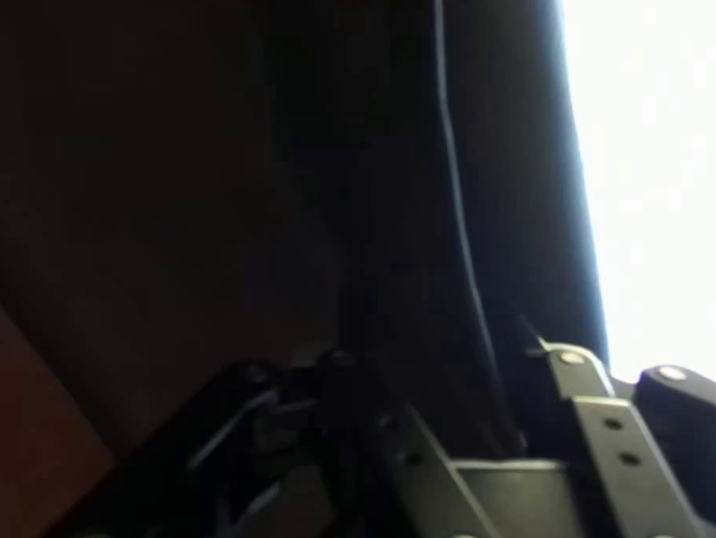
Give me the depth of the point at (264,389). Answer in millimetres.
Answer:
about 113 millimetres
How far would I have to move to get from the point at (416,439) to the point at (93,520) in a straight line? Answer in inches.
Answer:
about 1.9 inches
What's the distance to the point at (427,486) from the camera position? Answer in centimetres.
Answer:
about 8.1 centimetres
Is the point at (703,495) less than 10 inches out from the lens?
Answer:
yes
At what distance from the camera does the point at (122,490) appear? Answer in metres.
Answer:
about 0.085 metres
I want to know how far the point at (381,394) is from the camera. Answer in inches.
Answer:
about 4.2 inches
